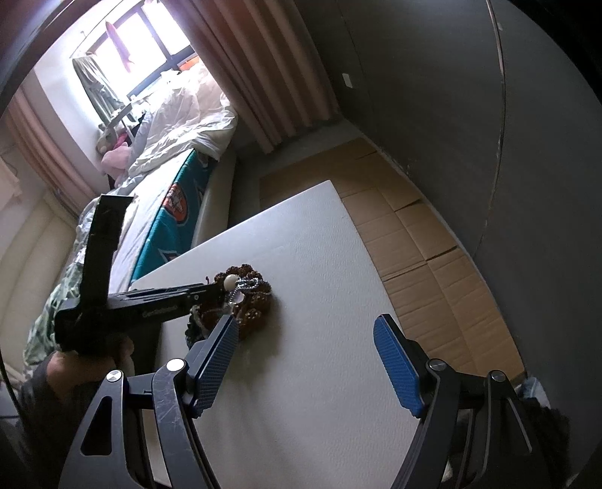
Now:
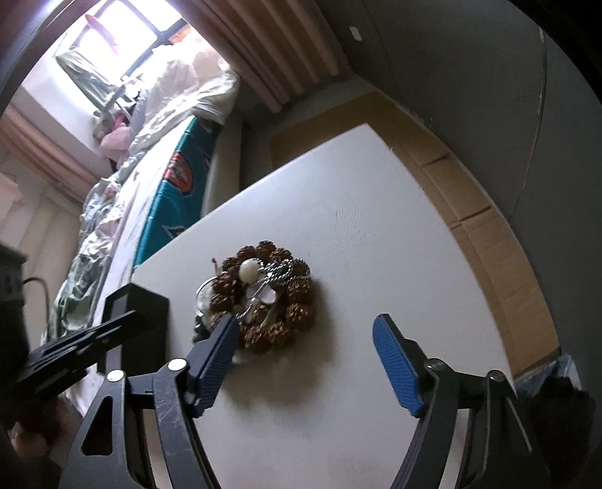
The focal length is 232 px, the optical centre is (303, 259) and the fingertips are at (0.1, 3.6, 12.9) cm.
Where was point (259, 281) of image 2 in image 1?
[235, 289]
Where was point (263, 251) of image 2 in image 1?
[243, 271]
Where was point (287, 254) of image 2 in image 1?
[258, 275]
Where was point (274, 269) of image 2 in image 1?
[245, 281]
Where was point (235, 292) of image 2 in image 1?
[220, 297]
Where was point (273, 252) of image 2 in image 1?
[249, 273]
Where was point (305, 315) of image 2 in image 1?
[258, 316]
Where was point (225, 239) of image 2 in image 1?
[213, 264]
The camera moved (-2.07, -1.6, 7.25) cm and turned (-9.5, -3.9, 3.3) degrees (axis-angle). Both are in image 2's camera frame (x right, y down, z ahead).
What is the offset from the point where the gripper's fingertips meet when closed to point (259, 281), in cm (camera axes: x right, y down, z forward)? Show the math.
In image 1: (235, 289)
Lens distortion: too large to triangulate
Depth by eye ~ 16.4 cm
Right of the camera = (x - centre x) * depth / focal length = (259 - 303) * 16.4 / 232 = -3.1 cm
Down from the camera = (y - centre y) * depth / focal length = (281 - 259) * 16.4 / 232 = 1.6 cm
Offset = (right, down, depth) - fingertips = (-3.1, 1.6, 16.4) - (0.1, 3.6, 12.9) = (-3.2, -2.0, 3.5) cm
Between the fingers? no
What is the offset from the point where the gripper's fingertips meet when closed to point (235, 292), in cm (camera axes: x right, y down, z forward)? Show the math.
In image 1: (220, 297)
Lens distortion: too large to triangulate
Depth by eye ~ 17.3 cm
Right of the camera ~ -5.3 cm
Down from the camera ~ 2.5 cm
Offset = (right, down, depth) - fingertips = (-5.3, 2.5, 17.3) - (0.1, 3.6, 12.9) = (-5.4, -1.1, 4.4) cm
Between the fingers? no
